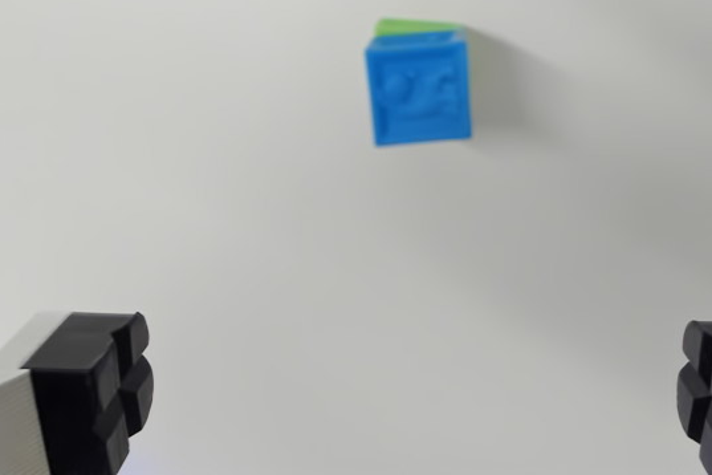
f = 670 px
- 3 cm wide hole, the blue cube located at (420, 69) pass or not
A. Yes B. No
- B
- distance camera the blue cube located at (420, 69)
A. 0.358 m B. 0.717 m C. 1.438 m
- A
